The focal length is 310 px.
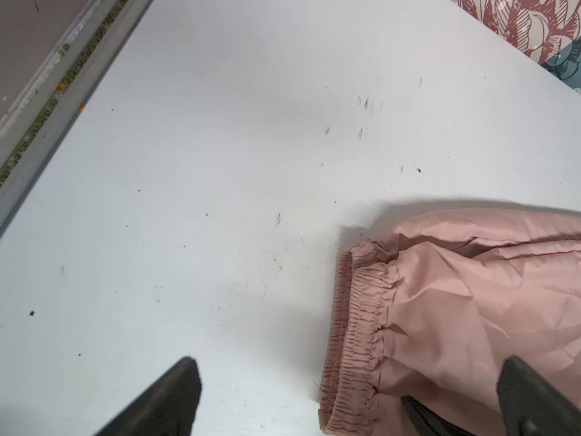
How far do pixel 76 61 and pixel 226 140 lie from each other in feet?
0.563

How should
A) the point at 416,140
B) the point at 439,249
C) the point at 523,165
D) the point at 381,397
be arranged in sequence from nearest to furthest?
the point at 381,397 < the point at 439,249 < the point at 416,140 < the point at 523,165

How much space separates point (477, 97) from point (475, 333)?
11.63 inches

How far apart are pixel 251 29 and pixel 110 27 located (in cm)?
14.9

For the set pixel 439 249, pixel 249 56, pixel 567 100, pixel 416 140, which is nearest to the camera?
pixel 439 249

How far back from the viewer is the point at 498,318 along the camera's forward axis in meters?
0.329

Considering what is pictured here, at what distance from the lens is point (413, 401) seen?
0.844 ft

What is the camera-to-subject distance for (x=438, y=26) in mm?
384

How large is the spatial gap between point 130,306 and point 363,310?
193 mm

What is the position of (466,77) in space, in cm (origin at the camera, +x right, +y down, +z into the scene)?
(24.7, -18.4, 38.3)

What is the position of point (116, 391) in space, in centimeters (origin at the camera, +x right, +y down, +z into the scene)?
(-12.9, 12.4, 27.8)

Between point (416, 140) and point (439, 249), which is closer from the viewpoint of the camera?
point (439, 249)

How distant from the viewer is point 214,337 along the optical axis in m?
0.294

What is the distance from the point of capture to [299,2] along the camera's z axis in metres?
0.349

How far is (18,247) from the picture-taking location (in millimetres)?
279

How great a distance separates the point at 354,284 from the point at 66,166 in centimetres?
25.7

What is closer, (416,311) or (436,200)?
(416,311)

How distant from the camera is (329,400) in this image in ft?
0.910

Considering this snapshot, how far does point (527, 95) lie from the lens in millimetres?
402

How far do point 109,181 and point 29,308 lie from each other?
102 millimetres

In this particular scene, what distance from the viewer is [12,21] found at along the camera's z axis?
0.964ft

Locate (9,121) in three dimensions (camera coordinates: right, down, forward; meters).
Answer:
(-0.253, -0.086, 0.334)

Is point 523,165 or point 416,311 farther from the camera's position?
point 523,165
